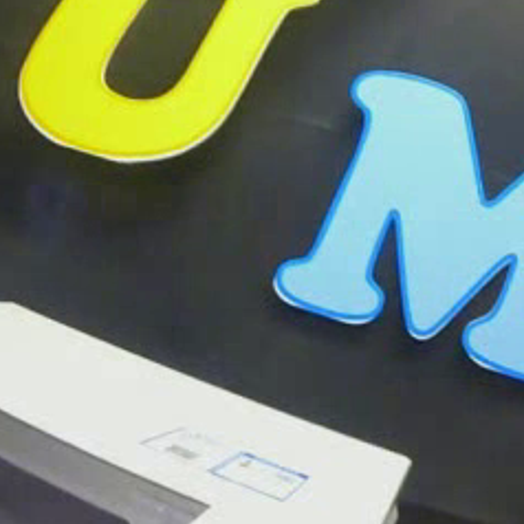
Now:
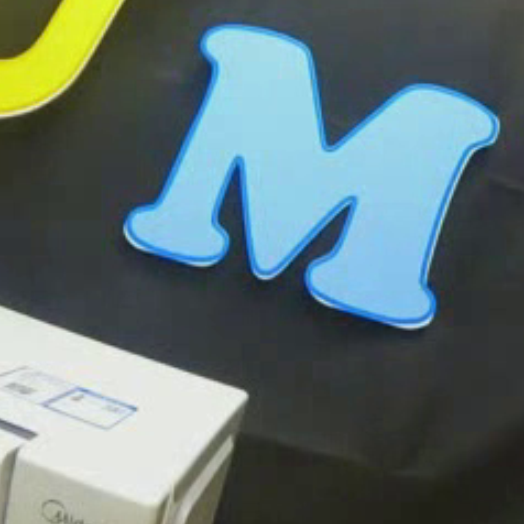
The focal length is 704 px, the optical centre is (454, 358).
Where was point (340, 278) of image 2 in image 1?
[499, 340]
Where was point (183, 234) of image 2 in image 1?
[337, 290]
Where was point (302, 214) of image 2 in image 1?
[461, 272]
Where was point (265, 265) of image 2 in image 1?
[422, 324]
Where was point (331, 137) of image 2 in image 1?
[489, 192]
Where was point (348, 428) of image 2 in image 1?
[509, 496]
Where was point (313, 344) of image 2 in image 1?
[473, 408]
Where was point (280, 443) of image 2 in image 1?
[441, 512]
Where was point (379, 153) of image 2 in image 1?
out of view
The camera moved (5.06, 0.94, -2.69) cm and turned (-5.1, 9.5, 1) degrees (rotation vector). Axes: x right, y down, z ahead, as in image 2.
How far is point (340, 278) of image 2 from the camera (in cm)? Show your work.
Same point in image 1: (499, 340)
Lens distortion: too large to triangulate
Estimated depth ≈ 74.5 cm
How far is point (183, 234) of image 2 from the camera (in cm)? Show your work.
Same point in image 1: (337, 290)
Lens distortion: too large to triangulate
Estimated depth ≈ 69.9 cm
